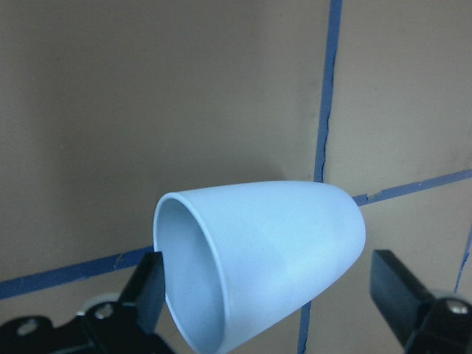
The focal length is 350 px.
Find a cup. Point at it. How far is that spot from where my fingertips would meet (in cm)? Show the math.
Where the fingertips would meet: pixel (266, 259), depth ≈ 15.9 cm
Cup: pixel (251, 250), depth ≈ 14.2 cm
Forward = object depth - fingertip depth = 14.2 - 15.9 = -1.7 cm
Right of the fingertips ≈ -0.7 cm
Down from the fingertips ≈ -0.8 cm
Total distance = sqrt(forward^2 + right^2 + down^2) = sqrt((-1.7)^2 + (-0.7)^2 + (-0.8)^2) = 2.0 cm
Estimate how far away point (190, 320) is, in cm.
17.5
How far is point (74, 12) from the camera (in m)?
0.150
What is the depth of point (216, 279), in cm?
19.1
